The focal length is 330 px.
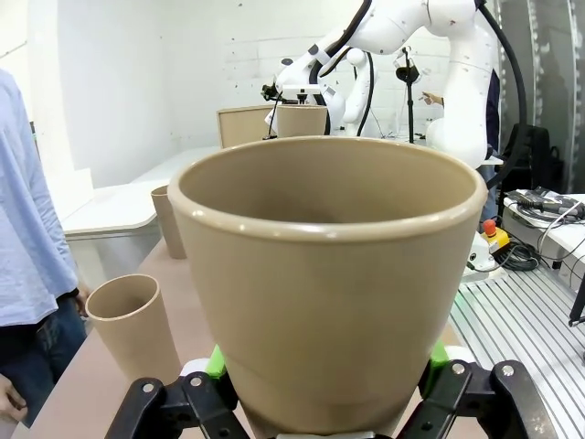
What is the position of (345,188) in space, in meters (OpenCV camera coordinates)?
(0.019, -0.014, 0.124)

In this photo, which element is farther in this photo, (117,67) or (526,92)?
(526,92)

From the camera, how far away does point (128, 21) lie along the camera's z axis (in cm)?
209.3

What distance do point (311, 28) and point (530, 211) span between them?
282.0cm

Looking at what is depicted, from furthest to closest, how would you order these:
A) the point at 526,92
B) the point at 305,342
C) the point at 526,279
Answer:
the point at 526,92, the point at 526,279, the point at 305,342

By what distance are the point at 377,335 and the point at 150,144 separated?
298.5cm

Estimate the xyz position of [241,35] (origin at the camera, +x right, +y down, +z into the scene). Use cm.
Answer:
(-52.0, -190.1, 291.2)

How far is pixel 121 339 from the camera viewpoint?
28.9 centimetres

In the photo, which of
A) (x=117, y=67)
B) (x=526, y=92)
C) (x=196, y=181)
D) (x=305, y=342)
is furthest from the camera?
(x=526, y=92)

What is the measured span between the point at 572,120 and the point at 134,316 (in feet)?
11.629

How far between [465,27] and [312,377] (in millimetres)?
719

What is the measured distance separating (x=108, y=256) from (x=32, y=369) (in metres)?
1.569

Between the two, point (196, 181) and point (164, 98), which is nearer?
point (196, 181)

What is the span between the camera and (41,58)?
1.310m

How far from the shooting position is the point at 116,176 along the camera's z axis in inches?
82.84

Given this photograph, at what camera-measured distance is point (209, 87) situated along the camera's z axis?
10.225ft

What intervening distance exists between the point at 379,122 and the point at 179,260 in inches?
104.01

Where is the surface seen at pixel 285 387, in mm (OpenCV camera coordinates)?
(-2, 42, 79)

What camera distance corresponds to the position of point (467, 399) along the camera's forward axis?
84 millimetres

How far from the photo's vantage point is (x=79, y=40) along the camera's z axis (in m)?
1.528

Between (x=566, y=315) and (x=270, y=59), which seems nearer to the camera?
(x=566, y=315)

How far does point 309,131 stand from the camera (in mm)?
529

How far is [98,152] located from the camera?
6.148ft
